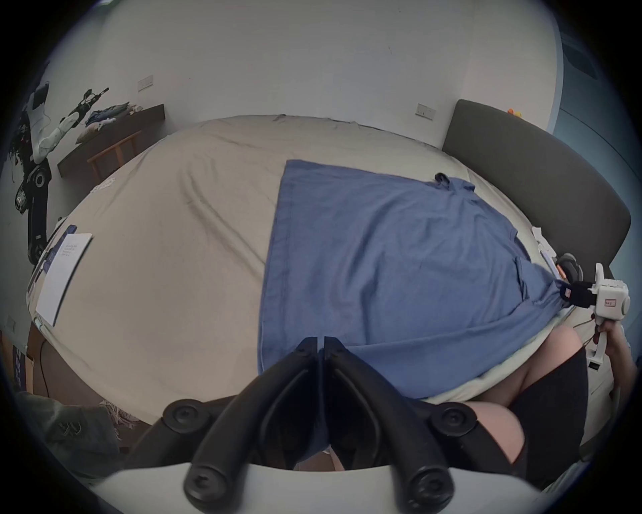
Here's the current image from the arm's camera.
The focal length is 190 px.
Work out how far pixel (x=195, y=132) is from the camera's viewpoint. (Unit: meters)

0.71 m

Please determine how far apart pixel (x=364, y=108) and pixel (x=195, y=132) are. (Unit: meters)

1.10 m

Depth estimate for pixel (x=446, y=155), please. (Unit: meters)

1.00 m

depth of pixel (x=353, y=134)
(Unit: meters)

0.81 m

Please report the distance between the lens and pixel (x=440, y=160). (Unit: meters)

0.81 m

How far away does pixel (x=360, y=378) sit from the point where this was shot? (Unit: meters)

0.07 m

Determine the distance from pixel (x=200, y=301) to pixel (x=360, y=378). (Unit: meters)

0.18 m

Straight-line distance, pixel (x=440, y=160) to pixel (x=446, y=155)? (Unit: meters)

0.34 m

